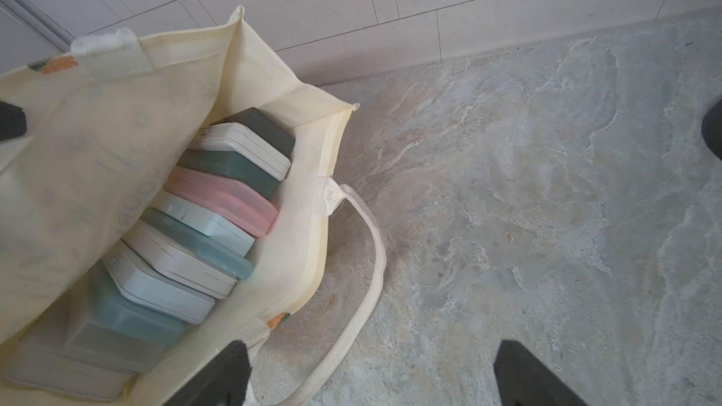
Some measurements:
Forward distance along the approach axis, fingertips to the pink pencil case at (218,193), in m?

0.185 m

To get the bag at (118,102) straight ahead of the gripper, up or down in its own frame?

up

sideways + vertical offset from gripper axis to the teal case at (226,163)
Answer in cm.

left 15.4 cm, then down 2.0 cm

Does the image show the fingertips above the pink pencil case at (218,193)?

no

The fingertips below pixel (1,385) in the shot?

no

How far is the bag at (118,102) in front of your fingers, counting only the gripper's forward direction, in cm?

15.9 cm

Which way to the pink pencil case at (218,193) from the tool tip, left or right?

left

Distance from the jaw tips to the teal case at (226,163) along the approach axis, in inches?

8.2 in

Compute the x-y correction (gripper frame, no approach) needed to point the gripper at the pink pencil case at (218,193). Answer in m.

left 0.156 m, then down 0.040 m

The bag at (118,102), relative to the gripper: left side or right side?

left

